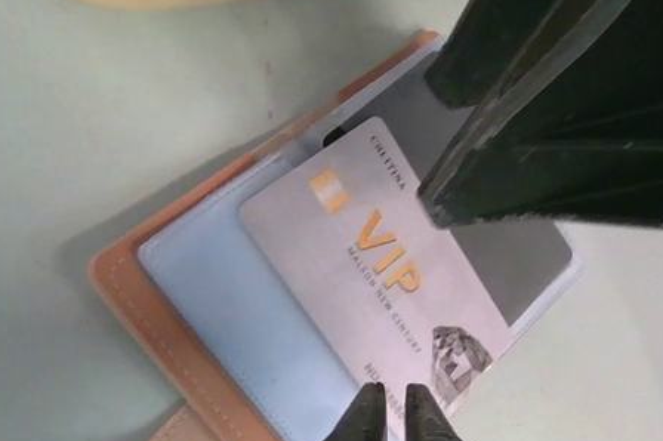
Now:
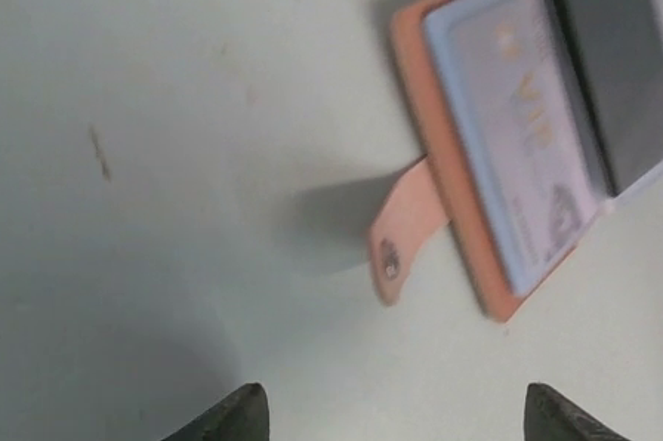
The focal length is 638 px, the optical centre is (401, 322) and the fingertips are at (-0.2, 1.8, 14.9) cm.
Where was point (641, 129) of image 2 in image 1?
[507, 263]
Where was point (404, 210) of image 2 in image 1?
out of view
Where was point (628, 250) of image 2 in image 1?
[545, 380]
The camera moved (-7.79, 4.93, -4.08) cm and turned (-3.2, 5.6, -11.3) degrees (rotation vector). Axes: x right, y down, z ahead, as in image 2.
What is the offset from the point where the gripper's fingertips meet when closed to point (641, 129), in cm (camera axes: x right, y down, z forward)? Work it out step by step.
In image 1: (507, 263)
Lens distortion: small
Corrected for the turn = (507, 263) rotated by (3.2, -5.6, 11.3) degrees = (457, 244)
Shift in x = 457 − 641 = -184 px
Pixels from centre = 457 − 401 = 56 px
Depth = (focal length × move right − pixels from centre × move ahead) ÷ shift = (638 × (-7.79) − 56 × (-4.08)) ÷ (-184) = (-4970.02 − (-228.48)) ÷ (-184) = -4741.54 ÷ (-184) = 25.8 cm
Right of the camera = (x − centre x) × depth ÷ focal length = (641 − 401) × 25.8 ÷ 638 = 9.7 cm
Down from the camera = (y − centre y) × depth ÷ focal length = (129 − 322) × 25.8 ÷ 638 = -7.8 cm
From the fingertips = (right, down, depth) − fingertips = (9.7, -7.8, 25.8) − (-0.2, 1.8, 14.9) = (9.9, -9.6, 10.9) cm
Is that point where the fingertips would close? no
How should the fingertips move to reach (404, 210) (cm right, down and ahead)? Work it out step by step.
In image 1: out of view, so can't triangulate
Estimated depth ≈ 18.7 cm
Right of the camera = (x − centre x) × depth ÷ focal length = (404 − 401) × 18.7 ÷ 638 = 0.1 cm
Down from the camera = (y − centre y) × depth ÷ focal length = (210 − 322) × 18.7 ÷ 638 = -3.3 cm
From the fingertips = (right, down, depth) − fingertips = (0.1, -3.3, 18.7) − (-0.2, 1.8, 14.9) = (0.3, -5.1, 3.8) cm
Is that point where the fingertips would close? no
